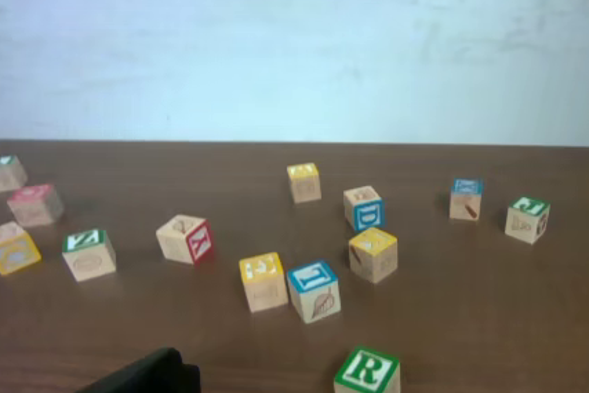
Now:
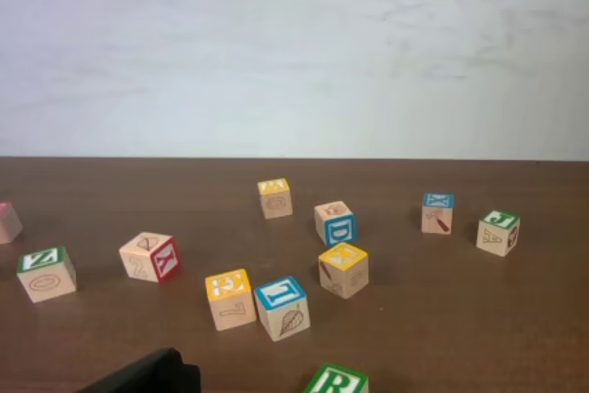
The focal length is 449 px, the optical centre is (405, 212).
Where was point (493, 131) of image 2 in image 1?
[521, 116]
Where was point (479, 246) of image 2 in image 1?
[508, 232]
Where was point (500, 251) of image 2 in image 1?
[528, 238]
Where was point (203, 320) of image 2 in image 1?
[237, 301]
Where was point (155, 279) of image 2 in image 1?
[190, 261]
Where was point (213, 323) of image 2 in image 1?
[247, 304]
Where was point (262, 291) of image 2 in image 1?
[294, 275]
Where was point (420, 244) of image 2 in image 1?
[448, 230]
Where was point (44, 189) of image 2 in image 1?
[83, 172]
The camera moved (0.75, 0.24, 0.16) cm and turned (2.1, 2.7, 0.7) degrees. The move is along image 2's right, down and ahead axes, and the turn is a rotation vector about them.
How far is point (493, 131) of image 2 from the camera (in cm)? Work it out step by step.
Same point in image 1: (521, 116)
Lens distortion: small
Corrected for the turn = (521, 116) rotated by (-2.1, -2.7, -0.7) degrees = (497, 133)
Disparity in x = 497 - 493 = 4 px, too small to triangulate
Depth ≈ 61.2 cm
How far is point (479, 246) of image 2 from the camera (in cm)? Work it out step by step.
Same point in image 1: (508, 232)
Lens distortion: small
Corrected for the turn = (508, 232) rotated by (-2.1, -2.7, -0.7) degrees = (486, 247)
Disparity in x = 486 - 479 = 7 px, too small to triangulate
Depth ≈ 43.8 cm
